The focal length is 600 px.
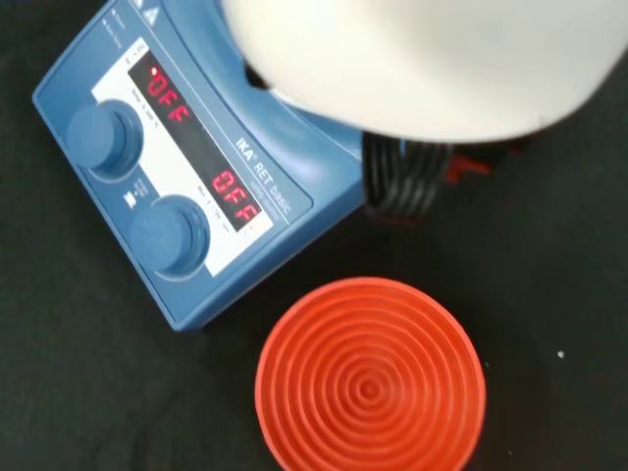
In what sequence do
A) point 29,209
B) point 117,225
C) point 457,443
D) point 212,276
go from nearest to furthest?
point 457,443
point 212,276
point 117,225
point 29,209

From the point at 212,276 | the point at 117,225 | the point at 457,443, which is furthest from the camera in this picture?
the point at 117,225

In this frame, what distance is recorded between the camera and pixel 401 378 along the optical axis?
27.4 cm

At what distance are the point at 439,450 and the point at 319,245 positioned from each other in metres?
0.117

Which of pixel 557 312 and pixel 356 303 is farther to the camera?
pixel 557 312

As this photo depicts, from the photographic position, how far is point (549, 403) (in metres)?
0.286

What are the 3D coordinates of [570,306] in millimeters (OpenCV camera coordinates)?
(124, 34, 295)

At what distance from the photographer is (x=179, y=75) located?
287 mm

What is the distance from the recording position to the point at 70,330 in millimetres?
319

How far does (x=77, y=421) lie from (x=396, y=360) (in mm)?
166

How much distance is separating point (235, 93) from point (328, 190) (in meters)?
0.064

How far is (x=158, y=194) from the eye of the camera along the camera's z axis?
28.9 centimetres

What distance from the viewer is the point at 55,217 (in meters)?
0.334

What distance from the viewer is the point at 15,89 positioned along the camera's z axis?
35.6 cm

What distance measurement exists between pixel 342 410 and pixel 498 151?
0.511ft

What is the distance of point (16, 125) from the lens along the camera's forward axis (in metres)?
0.350

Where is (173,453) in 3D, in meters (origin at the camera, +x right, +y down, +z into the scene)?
(-0.071, 0.108, 0.299)

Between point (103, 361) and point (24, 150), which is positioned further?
point (24, 150)

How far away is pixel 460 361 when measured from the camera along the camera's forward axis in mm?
251

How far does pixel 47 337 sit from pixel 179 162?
0.400 feet

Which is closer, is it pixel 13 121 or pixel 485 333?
pixel 485 333

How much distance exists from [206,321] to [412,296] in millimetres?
102

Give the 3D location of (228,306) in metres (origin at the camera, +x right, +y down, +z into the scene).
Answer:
(-0.044, 0.035, 0.295)
